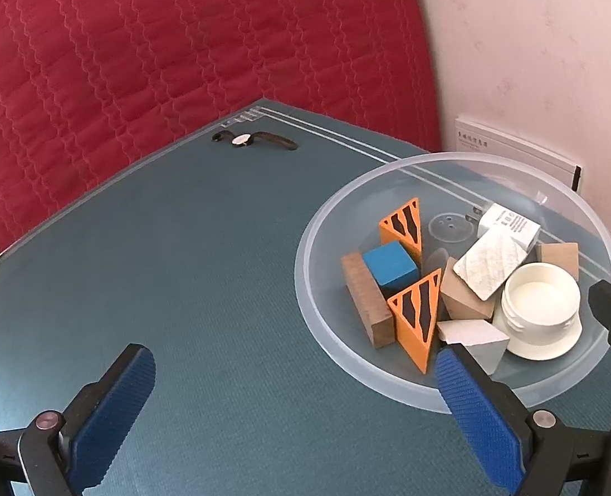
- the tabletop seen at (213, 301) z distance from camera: 267 mm.
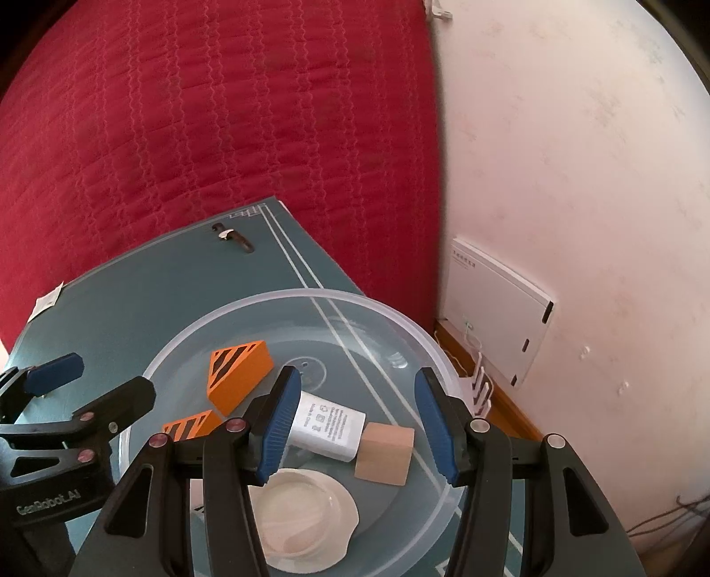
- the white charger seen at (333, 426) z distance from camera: 138 mm.
